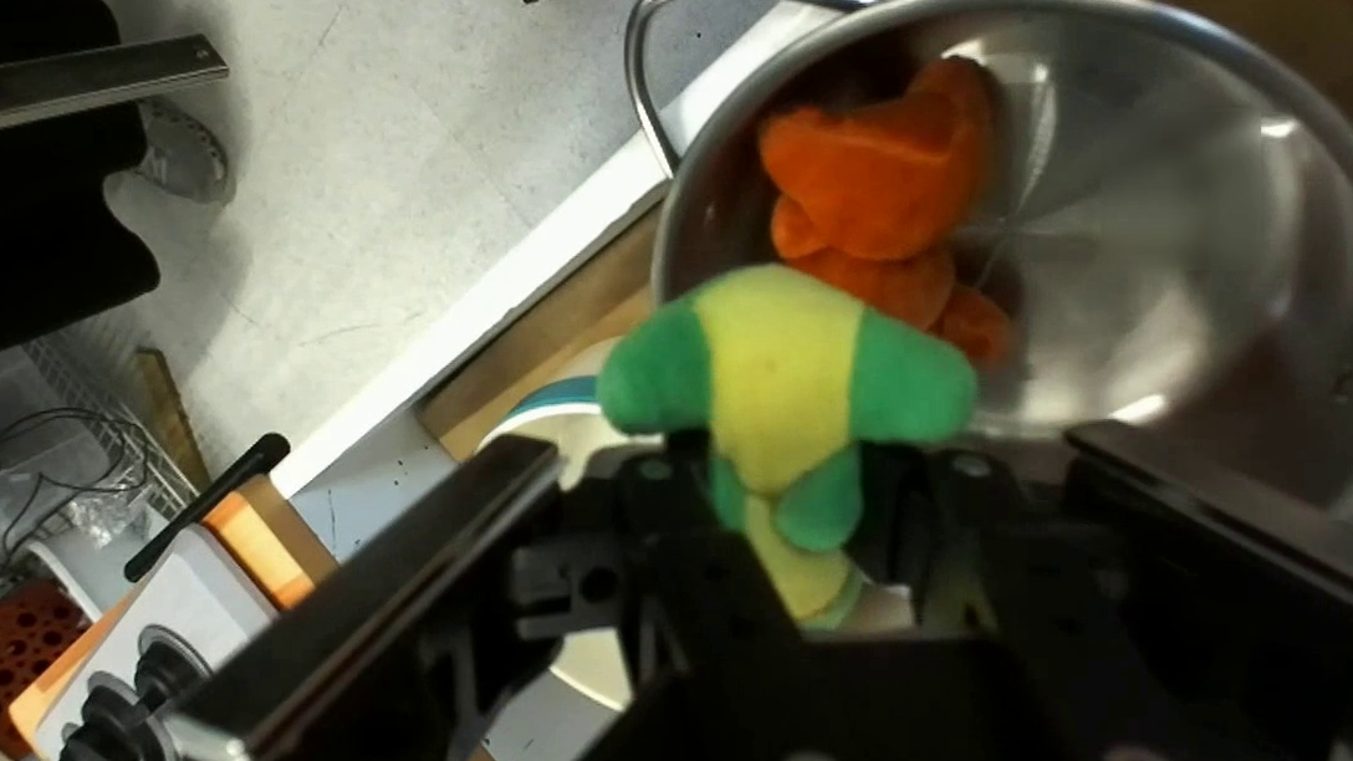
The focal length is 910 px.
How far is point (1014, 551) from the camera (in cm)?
9.7
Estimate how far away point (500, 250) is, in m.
1.005
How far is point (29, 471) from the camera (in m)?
1.264
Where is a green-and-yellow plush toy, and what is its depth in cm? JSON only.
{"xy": [762, 363], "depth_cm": 13.9}
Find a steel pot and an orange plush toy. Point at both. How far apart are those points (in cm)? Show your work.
Steel pot: at (1183, 239), depth ≈ 18.1 cm
Orange plush toy: at (878, 167), depth ≈ 18.4 cm
Gap in the image plane ≈ 6.1 cm
Depth gap = 18.4 - 18.1 = 0.3 cm
Straight-line distance = √(gap in the image plane² + depth gap²) = √(6.1² + 0.3²) = 6.1 cm
